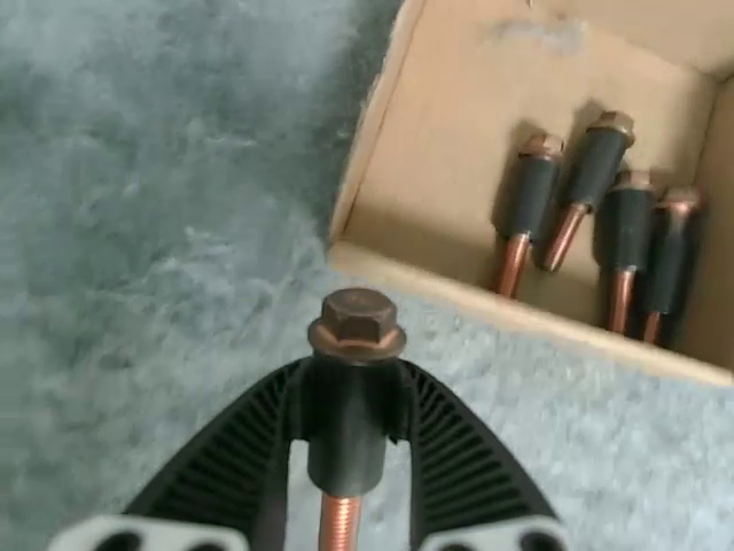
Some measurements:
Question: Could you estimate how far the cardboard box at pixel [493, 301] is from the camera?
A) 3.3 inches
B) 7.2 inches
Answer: B)

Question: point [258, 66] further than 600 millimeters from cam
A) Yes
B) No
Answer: B)

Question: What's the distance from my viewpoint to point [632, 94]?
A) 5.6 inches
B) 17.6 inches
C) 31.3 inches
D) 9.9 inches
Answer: D)

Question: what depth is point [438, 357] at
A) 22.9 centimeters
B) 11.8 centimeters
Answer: A)

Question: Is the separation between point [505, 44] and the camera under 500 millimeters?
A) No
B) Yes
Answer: B)

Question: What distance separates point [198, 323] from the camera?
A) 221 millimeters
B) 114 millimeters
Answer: A)

